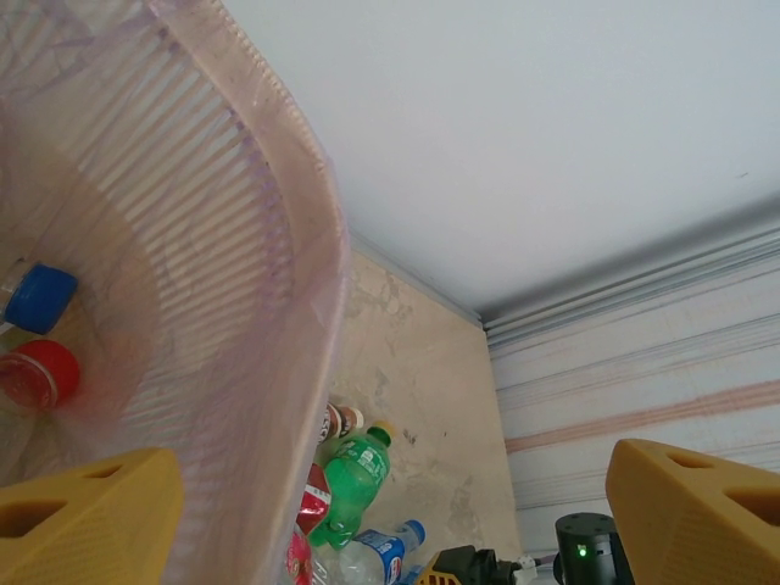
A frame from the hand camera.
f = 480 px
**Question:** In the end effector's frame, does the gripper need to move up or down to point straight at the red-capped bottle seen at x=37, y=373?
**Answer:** Down

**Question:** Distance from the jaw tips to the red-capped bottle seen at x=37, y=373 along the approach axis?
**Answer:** Approximately 0.114 m

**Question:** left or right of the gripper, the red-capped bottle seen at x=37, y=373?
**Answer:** Left

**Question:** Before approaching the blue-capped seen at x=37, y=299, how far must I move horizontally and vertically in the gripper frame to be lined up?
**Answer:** 0.172 m left and 0.033 m down

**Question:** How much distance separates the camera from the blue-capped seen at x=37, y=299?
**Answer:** Approximately 0.230 m

